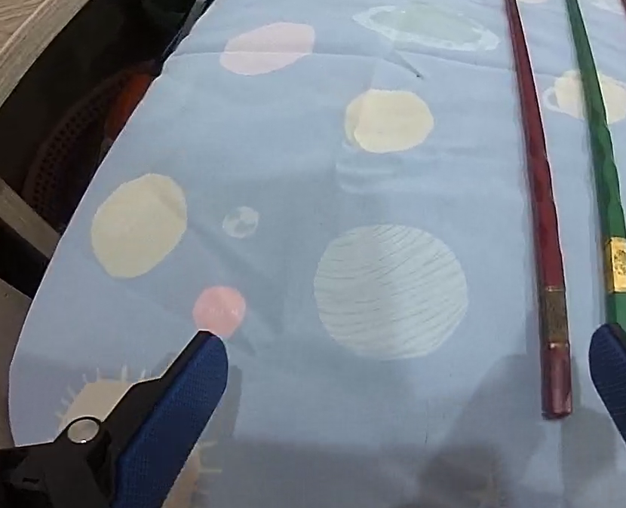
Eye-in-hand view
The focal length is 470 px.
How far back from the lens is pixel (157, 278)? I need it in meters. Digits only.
0.167

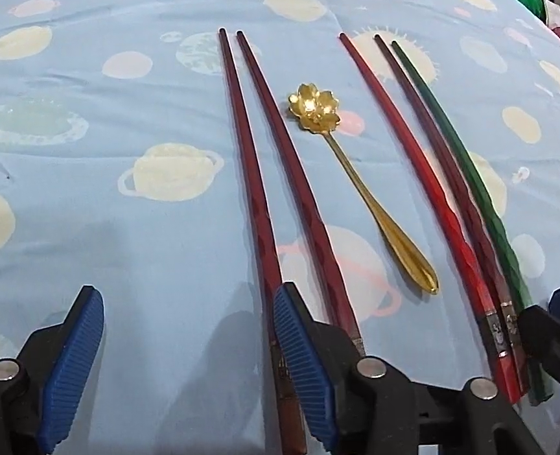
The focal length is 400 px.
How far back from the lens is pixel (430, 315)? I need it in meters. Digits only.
0.148

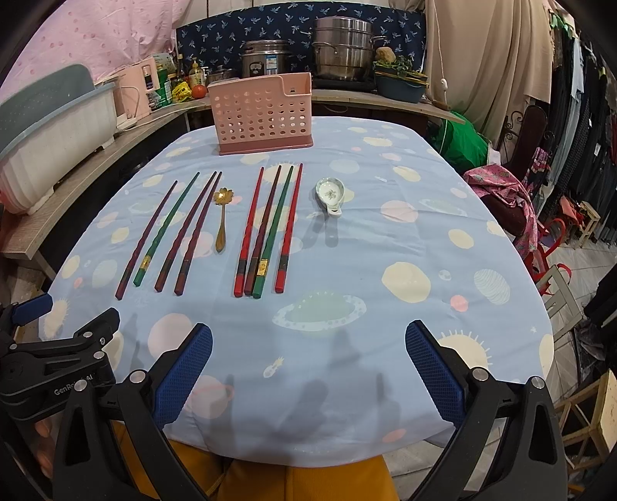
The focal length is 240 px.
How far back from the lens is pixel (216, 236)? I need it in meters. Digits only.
0.257

